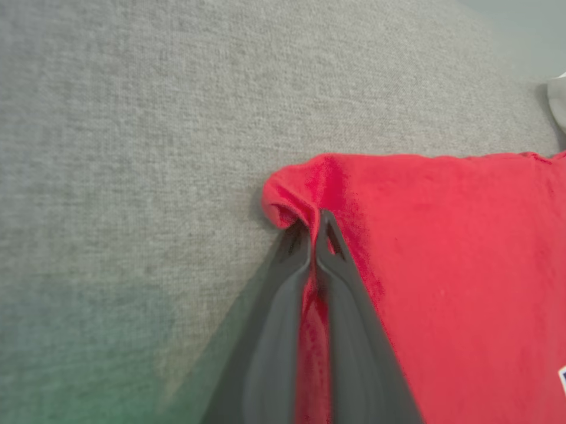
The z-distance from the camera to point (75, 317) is 6.8 centimetres.
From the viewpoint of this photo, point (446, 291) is 11.0 centimetres away.
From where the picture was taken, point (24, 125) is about 7.4 centimetres away.
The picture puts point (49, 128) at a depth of 7.6 centimetres.
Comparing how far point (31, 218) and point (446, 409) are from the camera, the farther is point (446, 409).
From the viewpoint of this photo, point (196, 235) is 8.3 centimetres away.
